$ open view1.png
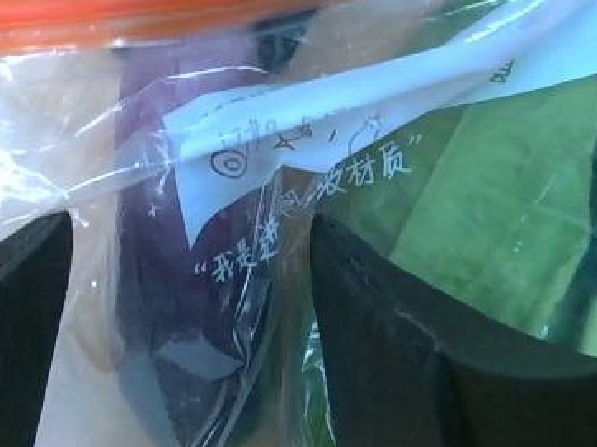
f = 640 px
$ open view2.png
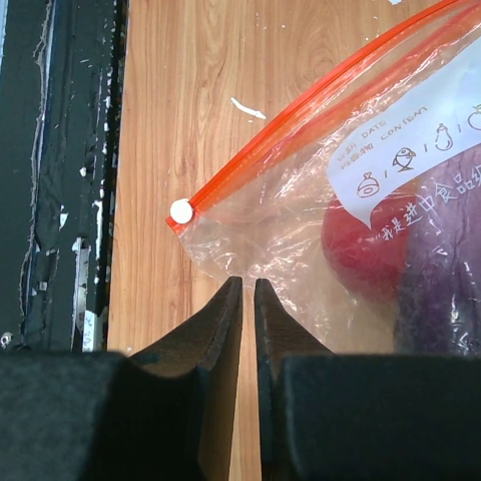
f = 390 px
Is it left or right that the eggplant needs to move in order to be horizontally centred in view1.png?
right

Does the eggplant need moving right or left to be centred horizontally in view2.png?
left

